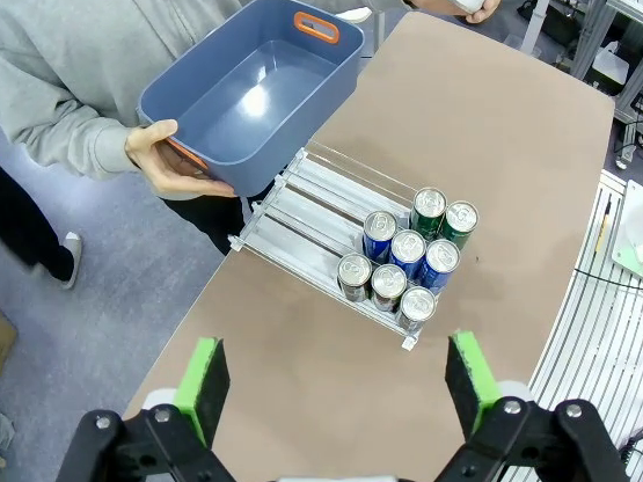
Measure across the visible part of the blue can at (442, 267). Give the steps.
Real size: about 4.5 cm
Edges: (425, 259), (452, 272)
Apparent size = sqrt((452 - 425)^2 + (272 - 259)^2) = 30 px
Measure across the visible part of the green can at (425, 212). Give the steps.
Real size: about 4.8 cm
Edges: (412, 209), (443, 217)
Apparent size = sqrt((443 - 412)^2 + (217 - 209)^2) = 32 px
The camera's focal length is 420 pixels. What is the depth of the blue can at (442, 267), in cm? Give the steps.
Depth = focal length * real size / apparent size = 420 * 4.5 / 30 = 63.0 cm
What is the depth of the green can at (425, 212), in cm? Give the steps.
Depth = focal length * real size / apparent size = 420 * 4.8 / 32 = 63.0 cm
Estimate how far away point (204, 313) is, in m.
0.723
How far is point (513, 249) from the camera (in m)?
0.738
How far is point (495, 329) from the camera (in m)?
0.680
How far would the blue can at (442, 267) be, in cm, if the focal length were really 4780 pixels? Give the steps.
Depth = focal length * real size / apparent size = 4780 * 4.5 / 30 = 717.0 cm
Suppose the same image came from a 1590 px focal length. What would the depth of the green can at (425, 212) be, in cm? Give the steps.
Depth = focal length * real size / apparent size = 1590 * 4.8 / 32 = 238.5 cm
